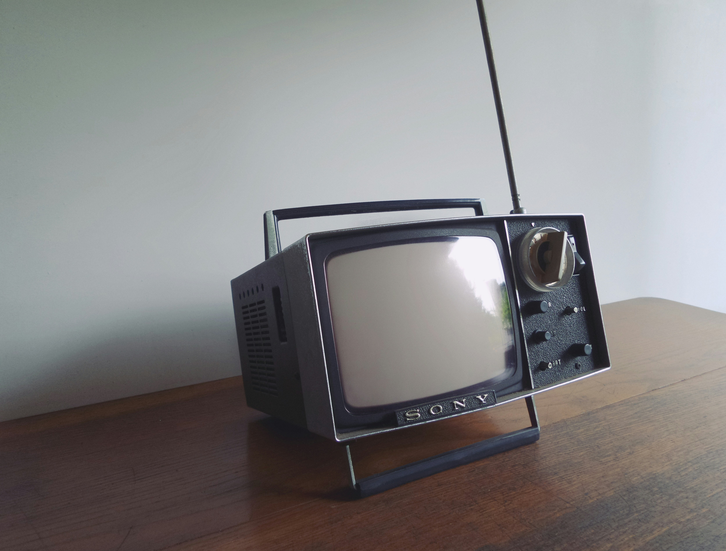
Which is further into the scene, the black screen surround at (391, 239) or the black handle grip at (360, 210)?
The black handle grip
depth from camera for the sony logo badge at (446, 408)
[cm]
~27.1 cm
How far would I have to move to get from the wire stand at (446, 457) to the sony logo badge at (446, 408) in a straight line? [cm]
~3.6 cm
closer one? the spot at pixel (68, 77) / the wire stand at (446, 457)
The wire stand at (446, 457)
how about the tuning dial at (546, 259), is it farther than 70 cm from the camera
No
What's the distance to the spot at pixel (116, 341) from the camera position? [cm]
~49.6 cm
Compute the depth of the spot at pixel (1, 353) in camera coordinates. [cm]
~45.8 cm
What depth would a depth sensor at the camera report for the spot at pixel (1, 231)? [cm]
~45.9 cm
